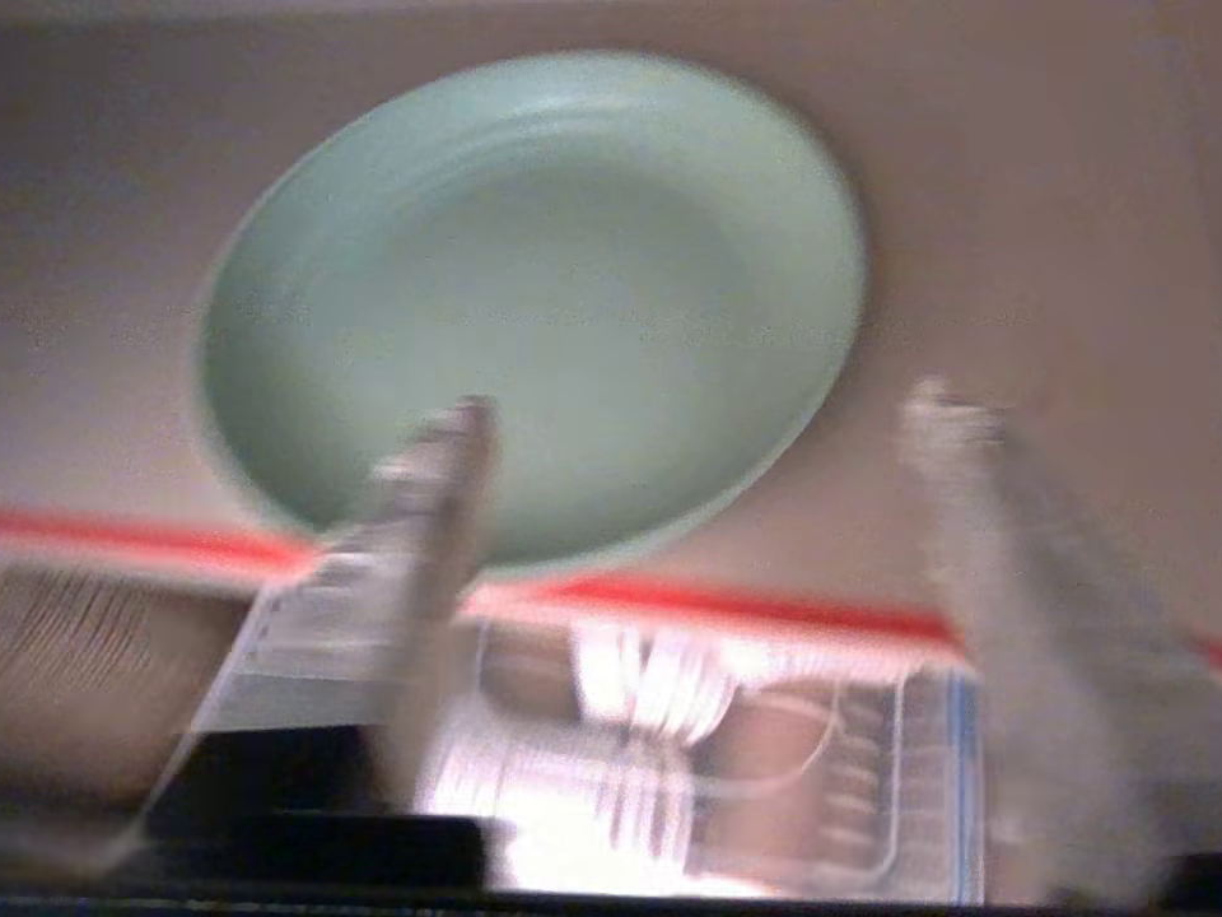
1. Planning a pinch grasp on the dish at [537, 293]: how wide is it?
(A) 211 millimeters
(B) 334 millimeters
(A)
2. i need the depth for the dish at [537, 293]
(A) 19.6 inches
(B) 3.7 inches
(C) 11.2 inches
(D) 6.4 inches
(C)
